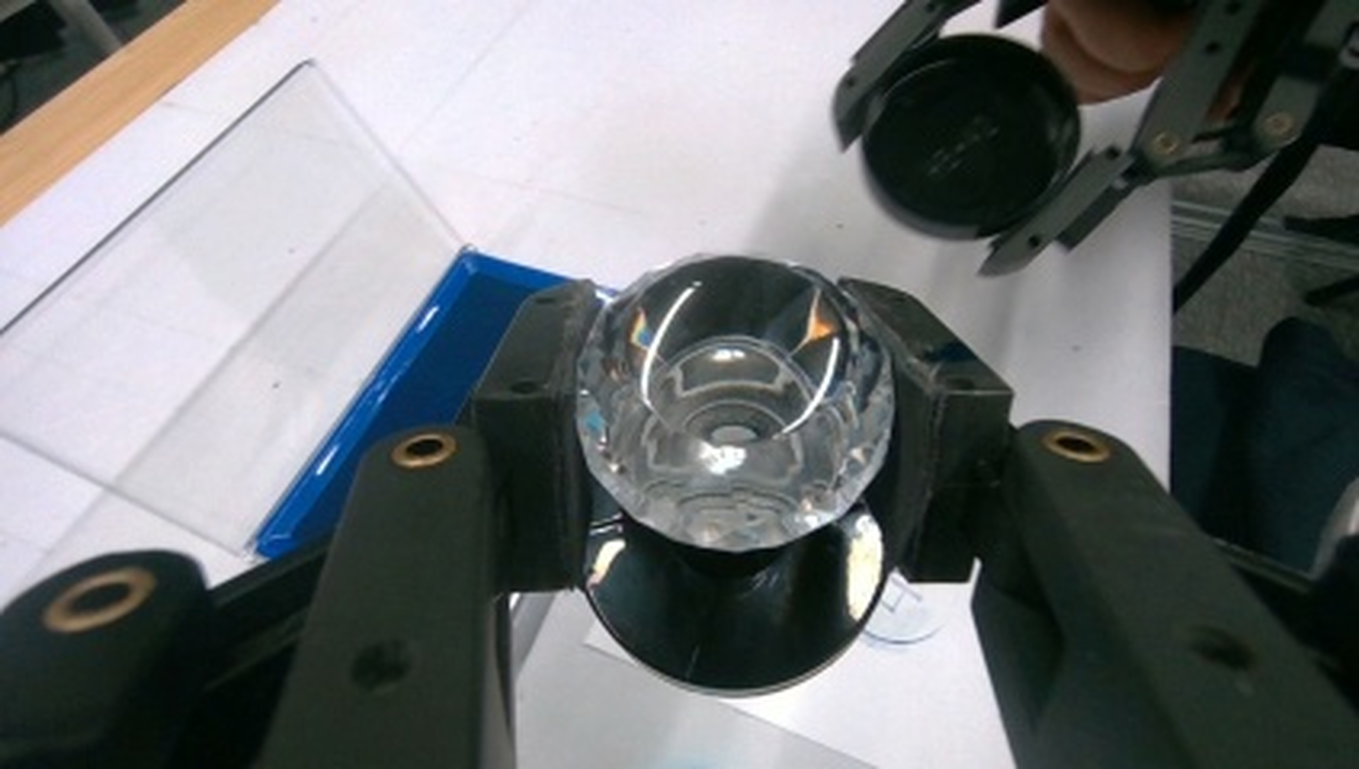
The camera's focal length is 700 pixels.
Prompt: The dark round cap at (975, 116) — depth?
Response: 18.0 centimetres

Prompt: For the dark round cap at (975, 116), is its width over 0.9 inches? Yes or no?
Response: Yes

